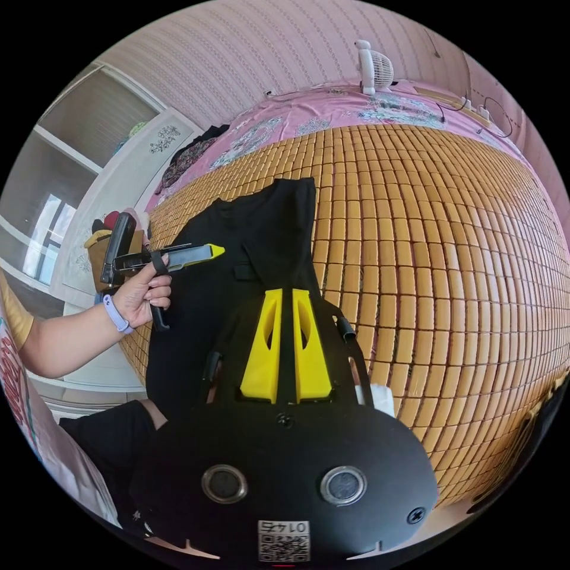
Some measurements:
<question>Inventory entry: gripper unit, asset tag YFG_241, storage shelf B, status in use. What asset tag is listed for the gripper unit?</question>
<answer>The gripper unit's asset tag is YFG_241.</answer>
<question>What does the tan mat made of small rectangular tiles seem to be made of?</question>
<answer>Bamboo</answer>
<question>Could you tell me how far apart the shirt located at (255, 237) and the spot at pixel (319, 277) really are? (Unit: inches)</question>
<answer>about 5.8 inches</answer>
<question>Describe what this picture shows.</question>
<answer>A fisheye view from a gripper with yellow fingers shows a black garment laid on a mat-covered bed, with a person's hand holding another gripper device at the left.</answer>
<question>Checking: how far is the spot at pixel (162, 308) from my camera right now? (Unit: inches)</question>
<answer>about 8.9 inches</answer>
<question>Which sits closer to the camera, the shirt located at (255, 237) or the spot at pixel (319, 277), in this frame?</question>
<answer>the spot at pixel (319, 277)</answer>
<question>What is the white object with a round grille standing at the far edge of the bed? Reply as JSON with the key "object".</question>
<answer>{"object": "fan"}</answer>
